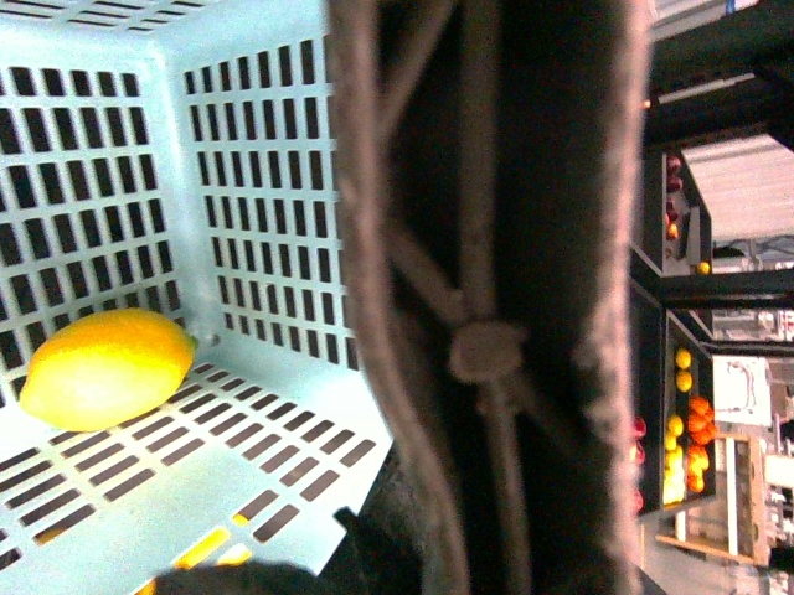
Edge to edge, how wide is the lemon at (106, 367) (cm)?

6.0 cm

